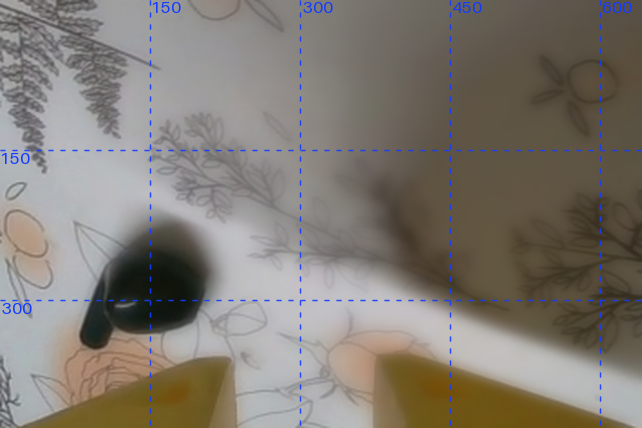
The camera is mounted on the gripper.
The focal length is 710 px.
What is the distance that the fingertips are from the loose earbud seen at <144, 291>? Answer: roughly 3.5 centimetres
